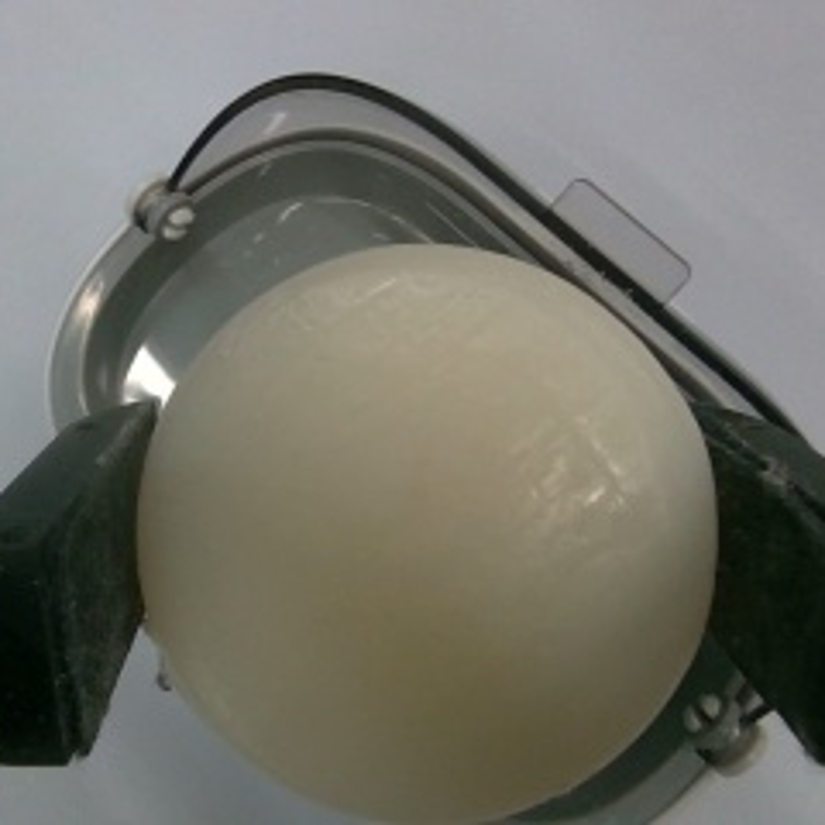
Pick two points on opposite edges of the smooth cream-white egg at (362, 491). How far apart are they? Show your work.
Real span: about 6.3 cm
Edge pixels: (188, 375), (668, 696)
Span in the image = sqrt((668 - 188)^2 + (696 - 375)^2) = 577 px
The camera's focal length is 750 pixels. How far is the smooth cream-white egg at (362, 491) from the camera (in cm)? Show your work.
Distance = focal length * real span / span in the image = 750 * 6.3 / 577 = 8.2 cm
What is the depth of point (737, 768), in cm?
11.1
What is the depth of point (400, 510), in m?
0.075
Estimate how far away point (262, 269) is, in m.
0.140
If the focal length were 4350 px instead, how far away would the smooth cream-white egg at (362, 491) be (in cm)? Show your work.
Distance = focal length * real span / span in the image = 4350 * 6.3 / 577 = 47.5 cm
